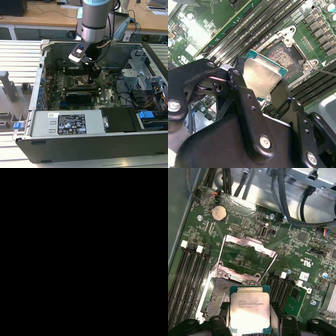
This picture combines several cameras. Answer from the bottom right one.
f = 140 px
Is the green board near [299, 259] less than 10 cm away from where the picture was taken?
No.
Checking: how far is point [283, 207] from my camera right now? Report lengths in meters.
Point [283, 207] appears at a camera distance of 0.163 m.
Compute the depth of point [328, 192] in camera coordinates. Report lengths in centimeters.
The distance from the camera to point [328, 192] is 22.3 cm.
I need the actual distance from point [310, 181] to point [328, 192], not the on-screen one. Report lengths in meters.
The distance of point [310, 181] from point [328, 192] is about 0.122 m.
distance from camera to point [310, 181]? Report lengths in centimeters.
From where the picture was taken, point [310, 181] is about 12.6 cm away.
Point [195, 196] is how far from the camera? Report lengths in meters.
The distance from the camera to point [195, 196] is 0.168 m.
